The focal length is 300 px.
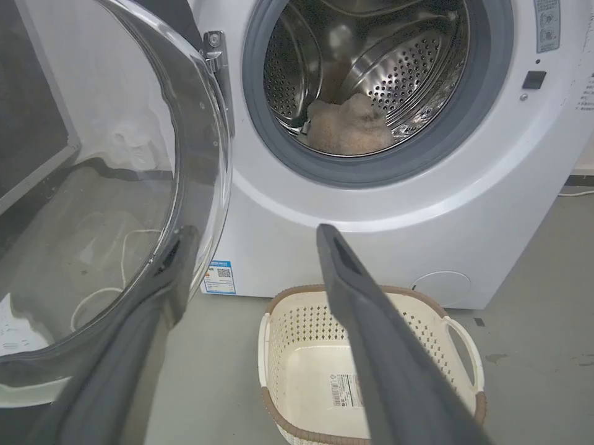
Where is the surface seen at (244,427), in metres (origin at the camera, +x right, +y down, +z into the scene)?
(-0.088, 0.349, 0.507)

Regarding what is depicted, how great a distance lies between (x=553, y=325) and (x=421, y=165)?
0.51 m

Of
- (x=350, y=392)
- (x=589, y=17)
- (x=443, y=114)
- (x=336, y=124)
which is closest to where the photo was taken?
(x=589, y=17)

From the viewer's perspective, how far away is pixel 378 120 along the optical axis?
1.909ft

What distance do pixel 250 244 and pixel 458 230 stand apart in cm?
36.4

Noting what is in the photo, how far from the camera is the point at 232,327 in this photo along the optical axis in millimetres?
649

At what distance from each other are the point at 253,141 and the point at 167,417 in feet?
1.64

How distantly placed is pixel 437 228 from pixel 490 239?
96 mm

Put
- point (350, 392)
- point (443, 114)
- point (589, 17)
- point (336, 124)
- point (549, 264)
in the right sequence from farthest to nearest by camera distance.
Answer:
point (549, 264) → point (336, 124) → point (350, 392) → point (443, 114) → point (589, 17)

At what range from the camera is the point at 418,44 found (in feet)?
2.25

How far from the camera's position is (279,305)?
530 millimetres

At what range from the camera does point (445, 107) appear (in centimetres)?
47.1

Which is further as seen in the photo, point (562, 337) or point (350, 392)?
point (562, 337)

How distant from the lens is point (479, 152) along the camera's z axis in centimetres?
46.8

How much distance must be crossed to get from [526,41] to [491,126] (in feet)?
0.35

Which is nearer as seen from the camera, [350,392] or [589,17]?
[589,17]

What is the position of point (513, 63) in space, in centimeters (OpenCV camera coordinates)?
(27.1, -20.0, 39.3)

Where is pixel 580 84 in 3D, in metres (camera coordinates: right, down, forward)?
(0.347, -0.170, 0.385)

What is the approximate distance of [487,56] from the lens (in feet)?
1.27

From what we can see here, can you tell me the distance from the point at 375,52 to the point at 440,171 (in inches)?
15.49

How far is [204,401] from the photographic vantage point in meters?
0.53

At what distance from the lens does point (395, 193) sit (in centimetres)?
51.6

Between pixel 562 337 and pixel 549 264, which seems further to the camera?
pixel 549 264
